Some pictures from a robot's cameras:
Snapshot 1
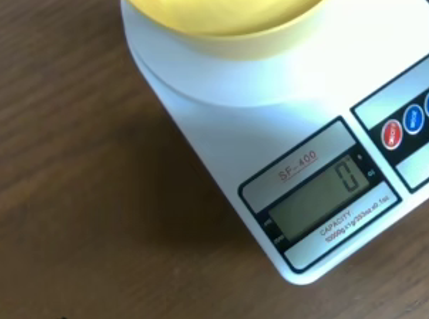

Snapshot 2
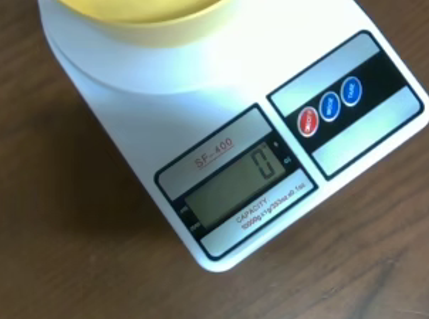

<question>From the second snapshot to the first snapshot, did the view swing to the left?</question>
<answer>Yes</answer>
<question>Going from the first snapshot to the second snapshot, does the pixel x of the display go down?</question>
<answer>Yes</answer>
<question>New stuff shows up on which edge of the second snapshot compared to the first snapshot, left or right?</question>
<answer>Right</answer>
